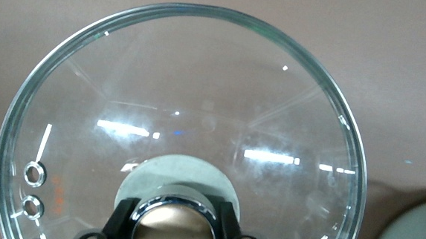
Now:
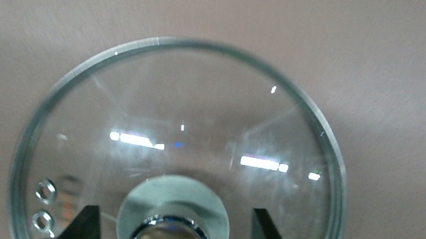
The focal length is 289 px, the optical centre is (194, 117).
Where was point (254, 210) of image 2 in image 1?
on the gripper
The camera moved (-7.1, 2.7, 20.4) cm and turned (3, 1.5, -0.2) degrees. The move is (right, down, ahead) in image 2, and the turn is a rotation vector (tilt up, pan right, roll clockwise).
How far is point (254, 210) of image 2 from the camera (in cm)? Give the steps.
Match in image 1: it moves with the camera, so can't triangulate
Estimated depth ≈ 15.2 cm
